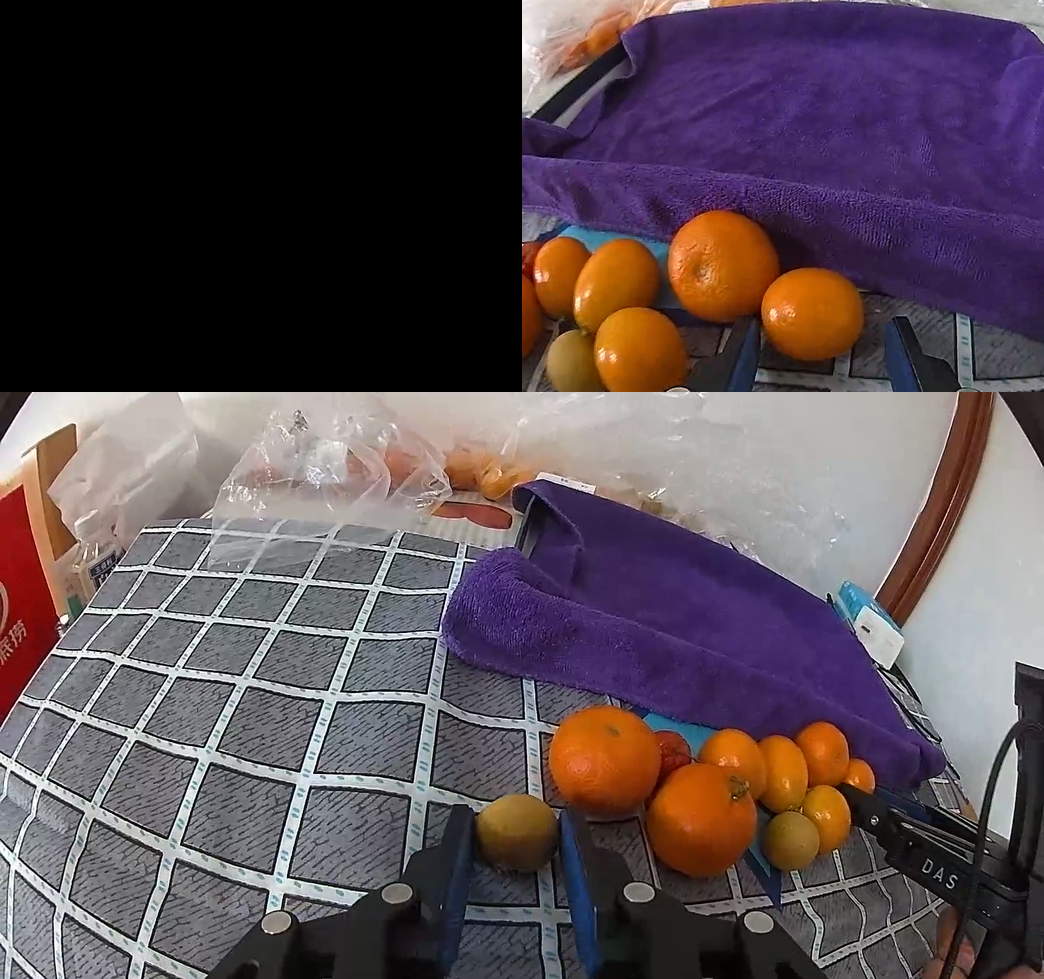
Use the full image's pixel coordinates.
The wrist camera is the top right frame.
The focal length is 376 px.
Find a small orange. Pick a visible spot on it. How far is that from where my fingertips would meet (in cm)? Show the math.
Where the fingertips would meet: at (824, 334), depth ≈ 12.9 cm
Small orange: at (813, 312), depth ≈ 10.9 cm
Ahead = object depth - fingertip depth = 10.9 - 12.9 = -2.0 cm
Right of the fingertips ≈ -0.4 cm
Down from the fingertips ≈ -1.2 cm
Distance = √(ahead² + right² + down²) = √((-2.0)² + (-0.4)² + (-1.2)²) = 2.4 cm
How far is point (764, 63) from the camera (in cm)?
25.5
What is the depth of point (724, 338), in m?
0.132
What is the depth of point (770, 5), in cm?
26.1
